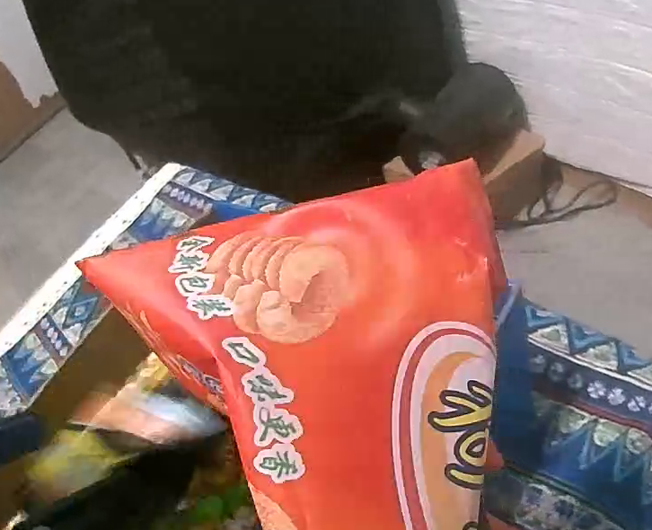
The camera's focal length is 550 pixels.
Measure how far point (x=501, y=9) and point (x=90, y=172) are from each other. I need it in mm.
1368

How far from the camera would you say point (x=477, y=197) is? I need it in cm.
10.7

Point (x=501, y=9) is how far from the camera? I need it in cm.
80.5

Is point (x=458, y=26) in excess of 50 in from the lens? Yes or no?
no

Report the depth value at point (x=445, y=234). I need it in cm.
9.7

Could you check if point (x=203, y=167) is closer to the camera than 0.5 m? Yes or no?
no

